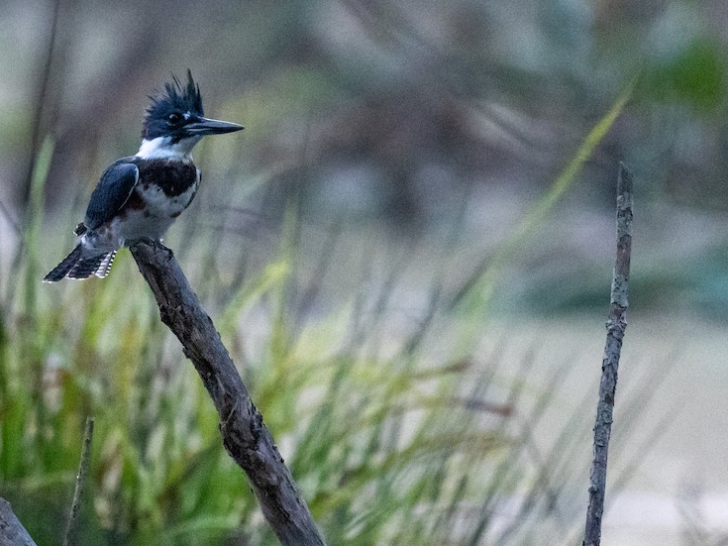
[request] 0.46 feet of clearance, enough for the belted kingfisher at [145, 184]?
[reply] Yep
[request] Distance from the weathered wooden stick at [597, 515] to the belted kingfisher at [145, 184]?
[reply] 2.0 feet
